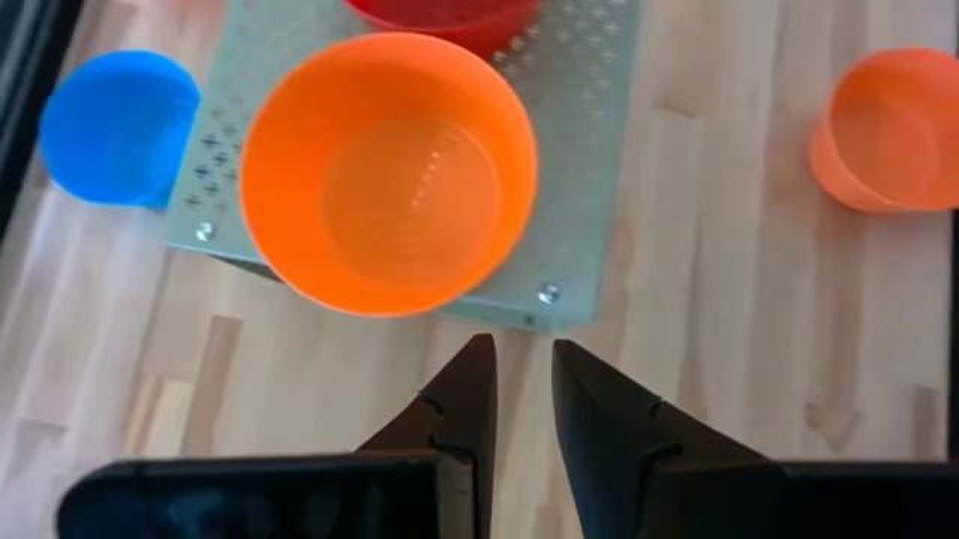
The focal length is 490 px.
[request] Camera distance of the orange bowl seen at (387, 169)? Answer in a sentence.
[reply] The orange bowl seen at (387, 169) has a depth from the camera of 0.228m.
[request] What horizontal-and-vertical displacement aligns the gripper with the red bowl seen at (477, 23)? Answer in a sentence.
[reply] The horizontal and vertical correction to target the red bowl seen at (477, 23) is 0.013m to the left and 0.086m up.
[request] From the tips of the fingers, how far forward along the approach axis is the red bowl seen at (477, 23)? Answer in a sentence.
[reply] The gripper's remaining advance to be level with the red bowl seen at (477, 23) is 0.139m.
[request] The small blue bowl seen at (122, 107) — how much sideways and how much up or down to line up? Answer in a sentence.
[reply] Depth aside, aligning with the small blue bowl seen at (122, 107) needs a move of 0.300m to the left and 0.050m up.
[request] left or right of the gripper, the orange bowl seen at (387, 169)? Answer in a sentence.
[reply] In this image, the orange bowl seen at (387, 169) sits on the gripper's left.
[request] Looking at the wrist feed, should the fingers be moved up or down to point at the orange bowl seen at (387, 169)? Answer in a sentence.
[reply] In my own camera frame, to point at the orange bowl seen at (387, 169) I have to go up.
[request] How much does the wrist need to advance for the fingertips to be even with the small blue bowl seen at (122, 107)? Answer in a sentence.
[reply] Moving straight along its axis, the tool tip reaches the level of the small blue bowl seen at (122, 107) after 0.308m.
